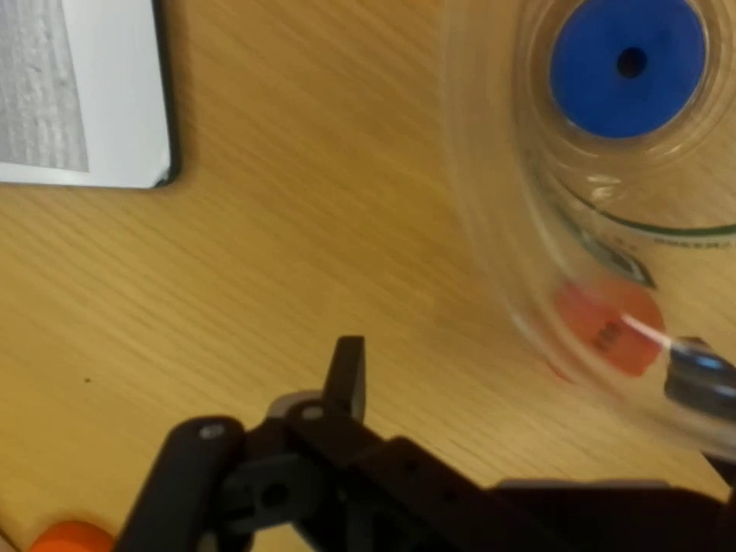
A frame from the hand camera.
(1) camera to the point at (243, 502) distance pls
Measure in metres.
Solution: 0.111m.
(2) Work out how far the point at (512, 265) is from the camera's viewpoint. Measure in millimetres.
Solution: 175mm.
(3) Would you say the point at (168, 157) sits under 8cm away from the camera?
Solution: No.
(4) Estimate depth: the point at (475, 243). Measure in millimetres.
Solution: 175mm.
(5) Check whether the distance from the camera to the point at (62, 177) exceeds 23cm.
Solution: No.
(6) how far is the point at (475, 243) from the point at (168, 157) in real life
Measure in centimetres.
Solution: 9.7cm.
